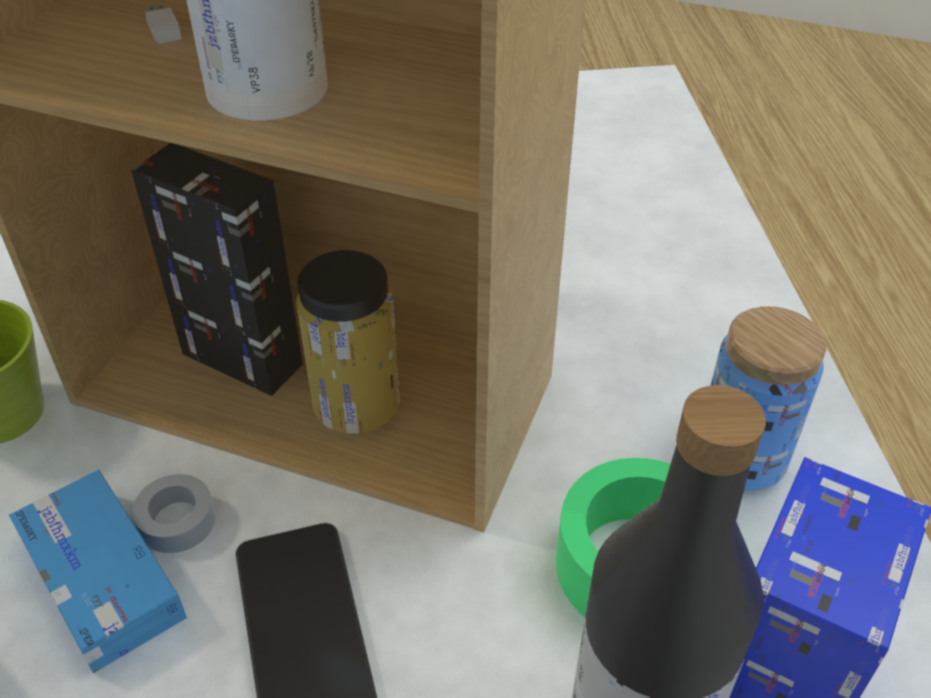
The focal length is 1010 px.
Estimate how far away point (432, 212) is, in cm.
72.6
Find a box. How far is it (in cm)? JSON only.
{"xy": [98, 570], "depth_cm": 63.9}
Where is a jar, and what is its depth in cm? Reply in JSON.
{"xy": [349, 340], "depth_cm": 67.2}
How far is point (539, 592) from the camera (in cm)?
66.1
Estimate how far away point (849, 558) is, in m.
0.502
